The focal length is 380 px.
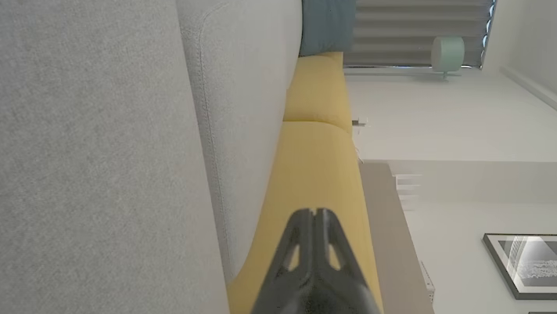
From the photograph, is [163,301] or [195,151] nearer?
[163,301]

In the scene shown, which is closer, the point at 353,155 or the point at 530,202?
the point at 353,155

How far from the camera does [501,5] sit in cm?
325.0

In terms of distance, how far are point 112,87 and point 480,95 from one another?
3.23m

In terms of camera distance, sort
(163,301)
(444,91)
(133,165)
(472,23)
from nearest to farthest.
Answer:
(133,165) → (163,301) → (444,91) → (472,23)

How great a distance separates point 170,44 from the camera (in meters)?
0.36

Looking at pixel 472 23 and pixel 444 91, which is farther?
pixel 472 23

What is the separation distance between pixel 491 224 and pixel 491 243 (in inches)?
8.48

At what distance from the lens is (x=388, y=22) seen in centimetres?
349.6

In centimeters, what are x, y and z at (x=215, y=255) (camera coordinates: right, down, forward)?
(-7.9, 12.5, 48.4)

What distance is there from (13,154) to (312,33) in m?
2.64

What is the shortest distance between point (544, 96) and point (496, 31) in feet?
2.86

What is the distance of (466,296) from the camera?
5.054 feet

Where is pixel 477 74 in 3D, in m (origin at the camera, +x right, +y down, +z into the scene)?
(1.847, -0.769, 3.461)

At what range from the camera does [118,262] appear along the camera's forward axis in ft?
0.81

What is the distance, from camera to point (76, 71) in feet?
0.70

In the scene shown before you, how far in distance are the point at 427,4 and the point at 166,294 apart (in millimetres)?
3681

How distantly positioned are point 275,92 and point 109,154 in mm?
912

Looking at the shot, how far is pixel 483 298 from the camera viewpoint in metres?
1.52

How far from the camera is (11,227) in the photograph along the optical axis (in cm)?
16.8

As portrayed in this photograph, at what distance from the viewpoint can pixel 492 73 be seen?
11.471ft

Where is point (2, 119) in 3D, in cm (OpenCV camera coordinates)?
(-11.5, -1.5, 16.7)

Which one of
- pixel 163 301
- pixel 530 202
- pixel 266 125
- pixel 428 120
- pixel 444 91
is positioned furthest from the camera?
pixel 444 91
